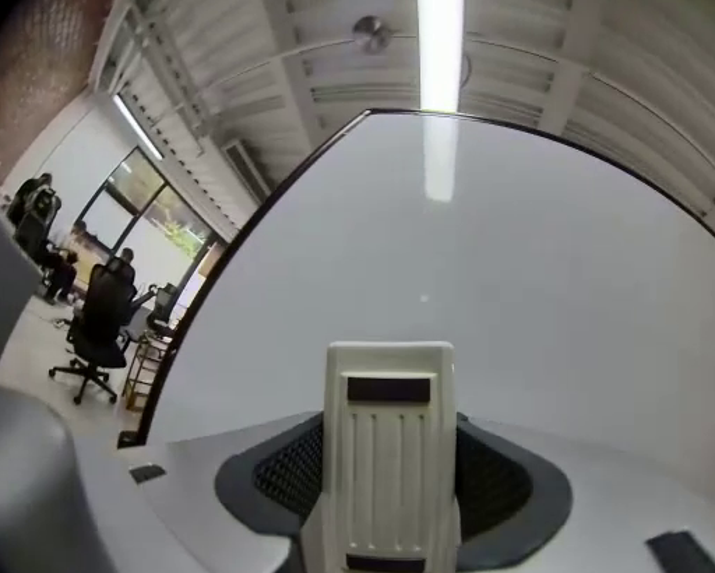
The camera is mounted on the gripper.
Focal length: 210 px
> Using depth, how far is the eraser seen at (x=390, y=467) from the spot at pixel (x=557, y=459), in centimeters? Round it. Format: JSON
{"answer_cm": 10}
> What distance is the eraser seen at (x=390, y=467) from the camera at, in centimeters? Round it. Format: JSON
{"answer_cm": 7}
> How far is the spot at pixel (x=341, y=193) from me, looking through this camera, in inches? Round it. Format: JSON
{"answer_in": 8}
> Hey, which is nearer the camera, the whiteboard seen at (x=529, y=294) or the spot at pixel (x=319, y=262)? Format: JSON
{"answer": "whiteboard seen at (x=529, y=294)"}
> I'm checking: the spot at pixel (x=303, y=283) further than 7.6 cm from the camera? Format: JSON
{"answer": true}
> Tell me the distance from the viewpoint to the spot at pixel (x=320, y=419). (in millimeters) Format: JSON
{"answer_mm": 80}
